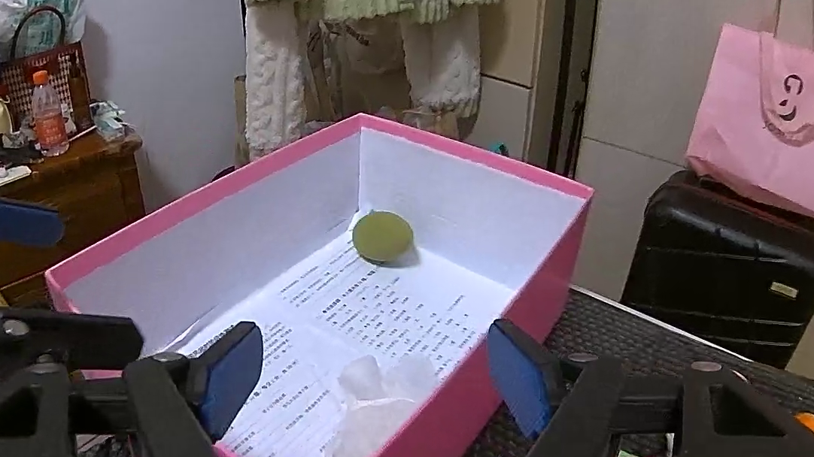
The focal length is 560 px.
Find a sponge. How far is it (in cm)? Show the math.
Location: (382, 236)
Edges: (350, 237), (414, 237)
Apparent size = 414 - 350 = 64 px
Real size ≈ 5.1 cm
Depth = focal length × real size / apparent size = 560 × 5.1 / 64 = 44.6 cm
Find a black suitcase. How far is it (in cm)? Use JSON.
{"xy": [727, 264], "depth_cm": 77.0}
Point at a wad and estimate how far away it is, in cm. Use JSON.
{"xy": [381, 399], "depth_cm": 29.8}
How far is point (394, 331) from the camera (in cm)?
39.6
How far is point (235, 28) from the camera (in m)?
1.539
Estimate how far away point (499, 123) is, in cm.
134.3
